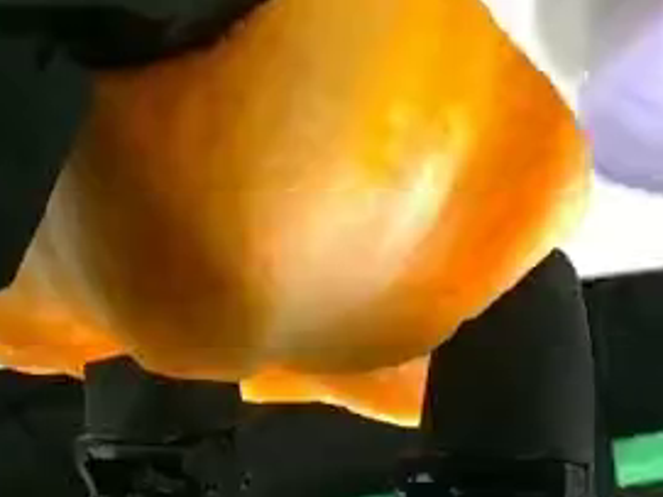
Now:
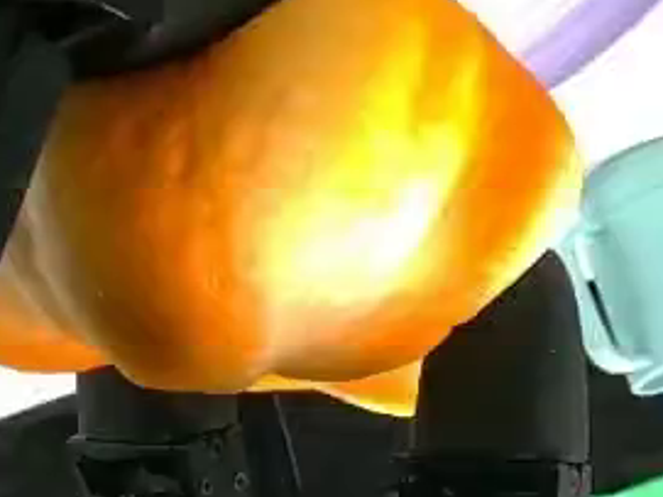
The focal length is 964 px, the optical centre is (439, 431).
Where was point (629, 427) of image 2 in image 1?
out of view
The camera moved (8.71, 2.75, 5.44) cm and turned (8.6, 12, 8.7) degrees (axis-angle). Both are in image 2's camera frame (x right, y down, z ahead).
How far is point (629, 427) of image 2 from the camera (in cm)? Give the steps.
Same point in image 1: out of view, so can't triangulate
Depth by eye ≈ 100.4 cm
